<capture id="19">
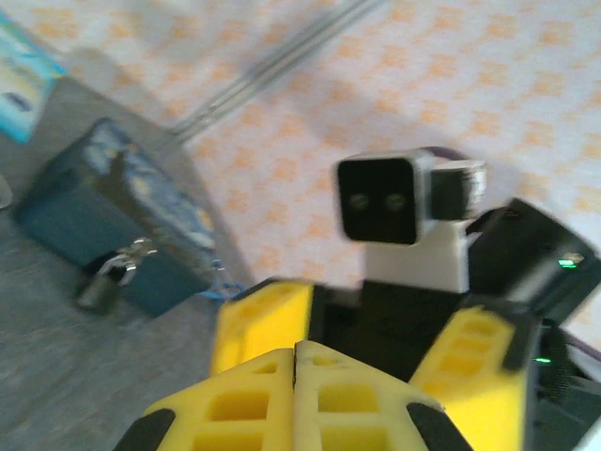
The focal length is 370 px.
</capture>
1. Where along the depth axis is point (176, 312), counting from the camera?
The depth is 16.9 inches.
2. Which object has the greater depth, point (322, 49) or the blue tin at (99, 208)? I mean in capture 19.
Point (322, 49), it's more distant.
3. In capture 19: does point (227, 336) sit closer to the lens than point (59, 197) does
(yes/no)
yes
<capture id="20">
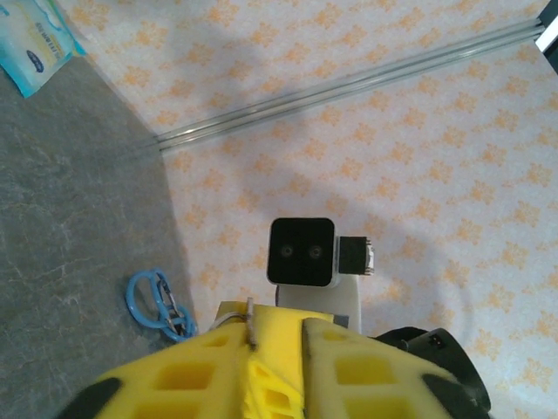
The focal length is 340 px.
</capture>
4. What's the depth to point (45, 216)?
12.7 inches or so.
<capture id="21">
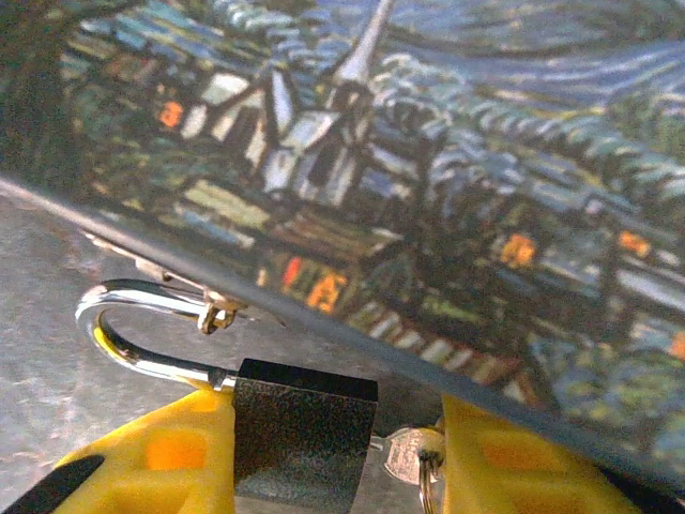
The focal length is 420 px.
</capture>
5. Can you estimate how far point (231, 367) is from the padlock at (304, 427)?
The distance is about 1.5 inches.
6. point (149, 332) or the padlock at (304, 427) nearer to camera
the padlock at (304, 427)
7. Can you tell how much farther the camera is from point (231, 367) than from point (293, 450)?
Approximately 1.2 inches.
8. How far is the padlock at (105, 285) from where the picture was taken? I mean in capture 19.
Its depth is about 12.4 inches.
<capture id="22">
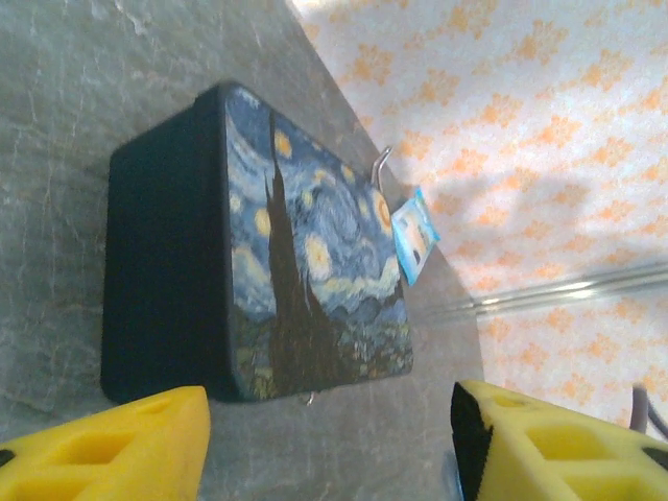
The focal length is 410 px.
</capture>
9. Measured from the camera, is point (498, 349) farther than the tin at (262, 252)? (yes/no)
yes
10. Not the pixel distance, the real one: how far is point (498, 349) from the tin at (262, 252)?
approx 33.7 inches
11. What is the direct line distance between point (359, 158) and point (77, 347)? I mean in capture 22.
~15.4 inches
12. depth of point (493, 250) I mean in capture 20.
I'd say 27.6 inches.
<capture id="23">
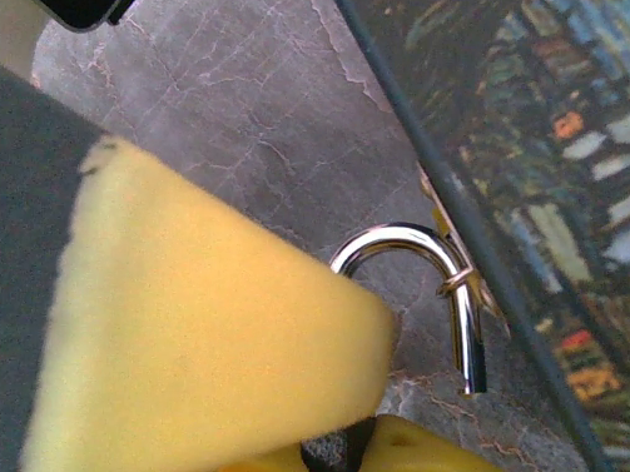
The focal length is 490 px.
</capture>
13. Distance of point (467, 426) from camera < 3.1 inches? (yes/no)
no
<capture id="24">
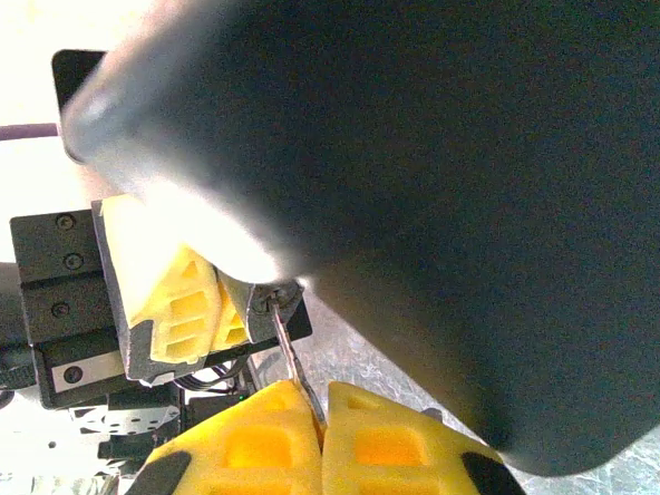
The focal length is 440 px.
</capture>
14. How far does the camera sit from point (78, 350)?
It's roughly 6.0 inches from the lens.
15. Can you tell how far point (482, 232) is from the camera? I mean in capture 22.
Its depth is about 29.8 inches.
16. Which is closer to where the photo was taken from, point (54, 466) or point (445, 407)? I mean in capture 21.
Closer: point (445, 407)
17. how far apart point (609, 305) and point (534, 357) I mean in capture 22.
approx 7.0 inches
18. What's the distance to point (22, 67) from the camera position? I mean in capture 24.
Point (22, 67) sits about 21.0 inches away.
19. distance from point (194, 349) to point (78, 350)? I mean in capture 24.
I get 2.2 inches.
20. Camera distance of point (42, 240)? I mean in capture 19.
Approximately 12.1 inches.
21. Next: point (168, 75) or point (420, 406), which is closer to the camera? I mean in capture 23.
Closer: point (420, 406)
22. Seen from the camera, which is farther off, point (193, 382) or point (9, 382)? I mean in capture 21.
Farther: point (9, 382)
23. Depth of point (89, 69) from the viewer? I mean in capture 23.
Its depth is about 7.9 inches.
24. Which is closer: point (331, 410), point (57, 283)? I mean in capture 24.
The closer one is point (331, 410).
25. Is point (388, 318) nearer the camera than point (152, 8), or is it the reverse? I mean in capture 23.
Point (388, 318) is closer to the camera.
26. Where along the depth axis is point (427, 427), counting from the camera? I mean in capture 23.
About 4.5 inches from the camera.
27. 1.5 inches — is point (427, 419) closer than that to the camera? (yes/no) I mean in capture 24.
no
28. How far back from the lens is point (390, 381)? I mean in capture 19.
That's 2.8 inches.
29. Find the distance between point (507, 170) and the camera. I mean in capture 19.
26.4 inches or so.
